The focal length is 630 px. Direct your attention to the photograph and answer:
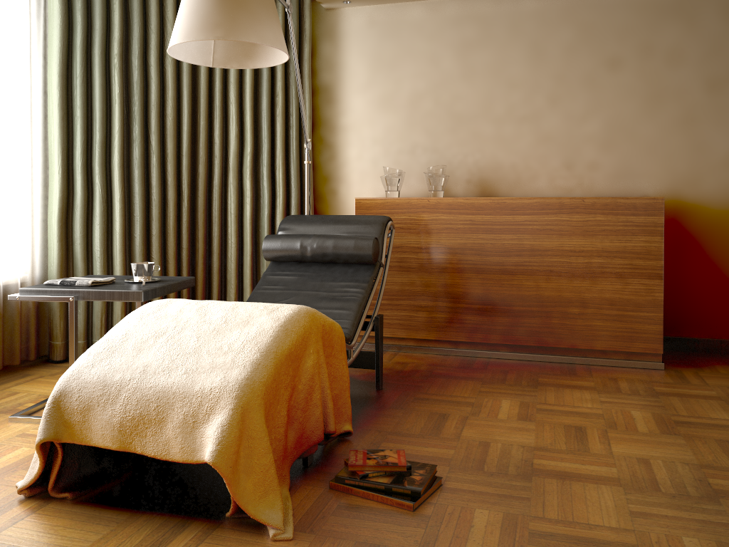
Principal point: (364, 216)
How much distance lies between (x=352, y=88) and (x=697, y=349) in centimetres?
262

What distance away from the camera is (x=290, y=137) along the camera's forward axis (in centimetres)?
397

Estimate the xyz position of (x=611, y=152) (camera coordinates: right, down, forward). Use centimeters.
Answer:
(147, -38, 372)

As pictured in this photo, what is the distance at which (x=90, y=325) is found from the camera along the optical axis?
11.3 ft

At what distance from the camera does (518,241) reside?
3.45m

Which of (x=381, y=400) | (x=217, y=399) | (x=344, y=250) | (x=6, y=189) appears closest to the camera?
(x=217, y=399)

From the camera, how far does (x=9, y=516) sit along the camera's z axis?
170cm

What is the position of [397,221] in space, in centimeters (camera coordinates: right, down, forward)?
(19, 3, 364)

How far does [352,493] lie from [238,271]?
7.29 feet

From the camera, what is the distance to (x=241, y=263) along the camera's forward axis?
3.92m

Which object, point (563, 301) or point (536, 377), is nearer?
point (536, 377)

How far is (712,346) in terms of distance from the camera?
3.58 meters

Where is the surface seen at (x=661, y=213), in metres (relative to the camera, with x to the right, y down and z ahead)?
(1.54, -0.02, 3.25)

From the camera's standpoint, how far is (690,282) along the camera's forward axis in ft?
11.9

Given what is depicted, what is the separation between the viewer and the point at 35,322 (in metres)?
3.29

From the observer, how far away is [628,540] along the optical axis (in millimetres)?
1582

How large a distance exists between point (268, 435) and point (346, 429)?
64cm

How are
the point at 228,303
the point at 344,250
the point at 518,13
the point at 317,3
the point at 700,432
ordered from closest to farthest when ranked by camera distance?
the point at 228,303
the point at 700,432
the point at 344,250
the point at 518,13
the point at 317,3

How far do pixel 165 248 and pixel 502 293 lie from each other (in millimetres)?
1932

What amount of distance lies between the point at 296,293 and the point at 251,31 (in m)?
1.21

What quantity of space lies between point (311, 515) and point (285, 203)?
242 centimetres

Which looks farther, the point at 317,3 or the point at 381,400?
the point at 317,3
